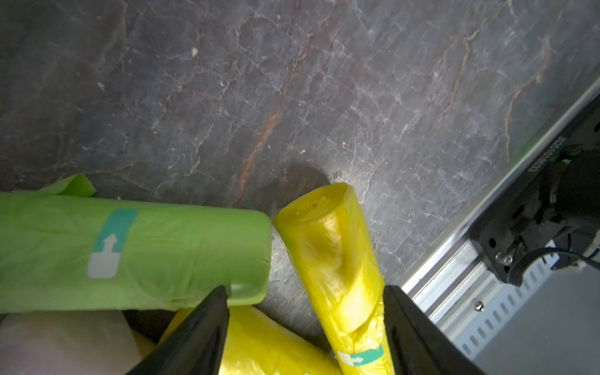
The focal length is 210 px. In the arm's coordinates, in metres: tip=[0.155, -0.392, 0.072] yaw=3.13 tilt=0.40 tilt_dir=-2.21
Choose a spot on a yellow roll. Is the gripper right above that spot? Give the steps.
Yellow roll: pixel (331, 247)
Spot straight below the gripper: (283, 243)
Gap right in the picture ≈ 0.018 m
Gap up in the picture ≈ 0.016 m
Picture right, in the arm's axes = (cos(yaw), sin(yaw)) = (cos(3.13), sin(3.13)) = (-1.000, 0.012)
Picture up, in the arm's axes = (-sin(yaw), cos(yaw)) = (-0.012, -1.000)
Move = gap right × picture right + gap up × picture up = 0.018 × (-1.000, 0.012) + 0.016 × (-0.012, -1.000) = (-0.018, -0.016) m
Goal = tip + move = (0.155, -0.392) + (-0.018, -0.016) = (0.137, -0.408) m
Distance to move = √((-0.018)² + (-0.016)²) = 0.024 m
Lined up (within 0.02 m)? 0.024 ≥ 0.02, so no
